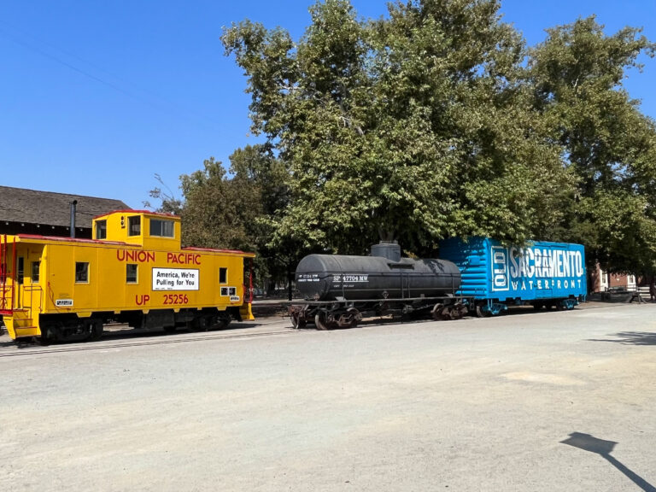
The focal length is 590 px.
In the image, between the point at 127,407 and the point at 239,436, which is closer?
the point at 239,436

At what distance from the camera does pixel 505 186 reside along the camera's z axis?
2969 centimetres

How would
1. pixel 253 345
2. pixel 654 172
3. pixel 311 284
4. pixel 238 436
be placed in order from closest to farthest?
1. pixel 238 436
2. pixel 253 345
3. pixel 311 284
4. pixel 654 172

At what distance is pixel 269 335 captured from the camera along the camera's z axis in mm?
19288

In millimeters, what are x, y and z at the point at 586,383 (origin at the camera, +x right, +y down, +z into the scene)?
(4039, 2165, 9610)

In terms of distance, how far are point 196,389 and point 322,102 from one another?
24273 millimetres

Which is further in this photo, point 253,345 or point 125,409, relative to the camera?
point 253,345

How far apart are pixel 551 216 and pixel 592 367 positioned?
2567 centimetres

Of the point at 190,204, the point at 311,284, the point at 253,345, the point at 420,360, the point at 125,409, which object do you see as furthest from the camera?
the point at 190,204

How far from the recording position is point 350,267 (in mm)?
22252

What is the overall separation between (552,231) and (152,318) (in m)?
31.3

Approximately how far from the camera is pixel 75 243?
17053 mm

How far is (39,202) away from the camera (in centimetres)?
2629

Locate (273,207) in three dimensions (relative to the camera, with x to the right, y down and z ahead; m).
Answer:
(-3.43, -2.45, 37.16)

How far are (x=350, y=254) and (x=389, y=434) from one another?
78.5 feet

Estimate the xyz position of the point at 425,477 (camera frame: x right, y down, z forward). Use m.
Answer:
(0.84, 1.99, 5.17)

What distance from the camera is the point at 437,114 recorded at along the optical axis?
97.4ft

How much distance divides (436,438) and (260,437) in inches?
73.9

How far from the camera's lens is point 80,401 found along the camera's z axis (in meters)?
8.29

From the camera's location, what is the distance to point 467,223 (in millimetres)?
27731

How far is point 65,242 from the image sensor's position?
16728 mm

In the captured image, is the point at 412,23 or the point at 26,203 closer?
the point at 26,203

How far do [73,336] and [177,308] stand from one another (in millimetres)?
3842
